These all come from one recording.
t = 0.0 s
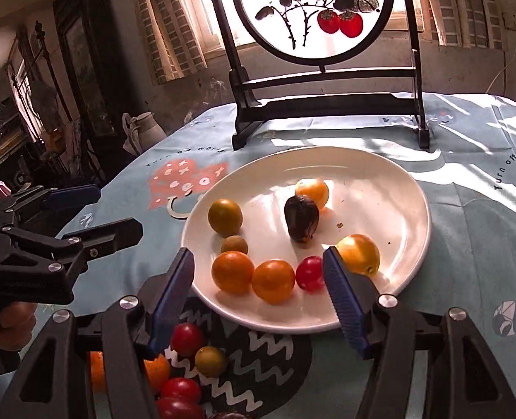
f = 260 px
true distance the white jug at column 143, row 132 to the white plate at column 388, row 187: 100.6 cm
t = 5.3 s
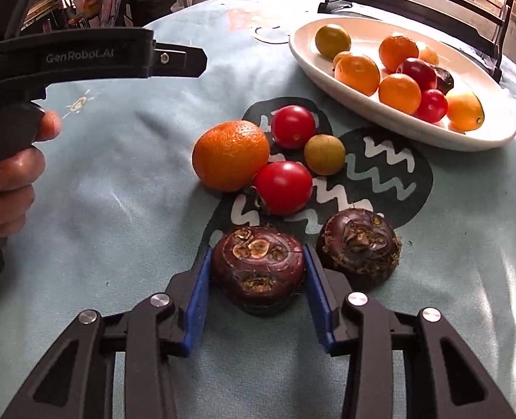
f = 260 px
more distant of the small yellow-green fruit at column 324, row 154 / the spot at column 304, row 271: the small yellow-green fruit at column 324, row 154
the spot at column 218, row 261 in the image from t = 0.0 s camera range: 21.2 cm
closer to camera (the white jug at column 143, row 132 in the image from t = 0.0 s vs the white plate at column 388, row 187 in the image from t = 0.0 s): the white plate
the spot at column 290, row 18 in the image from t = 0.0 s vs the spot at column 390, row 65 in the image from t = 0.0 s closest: the spot at column 290, row 18 in the image from t = 0.0 s
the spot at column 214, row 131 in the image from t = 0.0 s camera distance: 57.8 cm
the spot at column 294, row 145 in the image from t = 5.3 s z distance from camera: 15.8 cm
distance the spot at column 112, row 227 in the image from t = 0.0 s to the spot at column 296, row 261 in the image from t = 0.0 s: 16.4 cm
